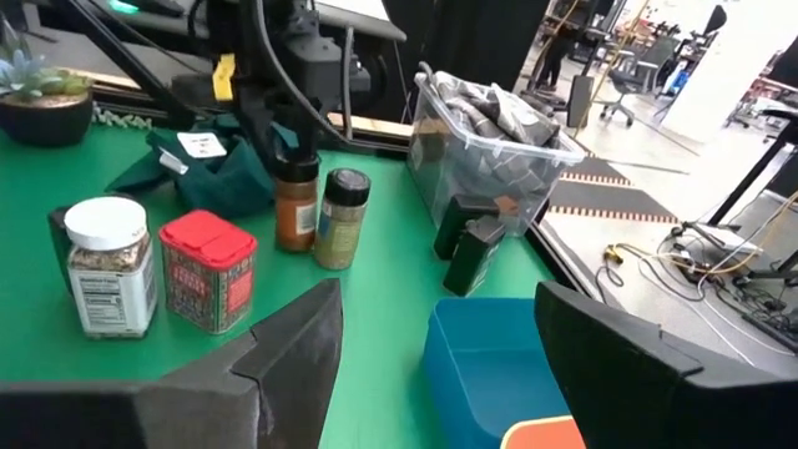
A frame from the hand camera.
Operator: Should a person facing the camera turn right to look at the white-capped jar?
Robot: yes
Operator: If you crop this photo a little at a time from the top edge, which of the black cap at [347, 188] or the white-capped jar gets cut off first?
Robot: the black cap
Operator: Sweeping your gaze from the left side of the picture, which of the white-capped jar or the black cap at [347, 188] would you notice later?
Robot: the black cap
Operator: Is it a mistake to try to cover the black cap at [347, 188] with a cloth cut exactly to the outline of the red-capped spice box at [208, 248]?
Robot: no
